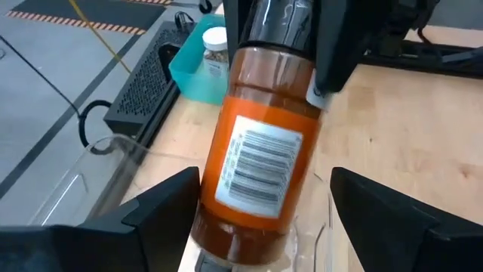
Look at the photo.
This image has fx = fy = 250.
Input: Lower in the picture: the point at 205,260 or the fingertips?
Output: The point at 205,260 is lower in the picture.
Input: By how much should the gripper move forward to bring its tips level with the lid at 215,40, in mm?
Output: 288 mm.
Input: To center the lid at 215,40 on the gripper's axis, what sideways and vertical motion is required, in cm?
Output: Move the gripper 5.2 cm to the left and 6.8 cm up.
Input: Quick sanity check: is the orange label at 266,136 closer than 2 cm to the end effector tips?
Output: Nope.
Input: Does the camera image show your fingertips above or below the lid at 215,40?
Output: In the camera image, the fingertips are below the lid at 215,40.
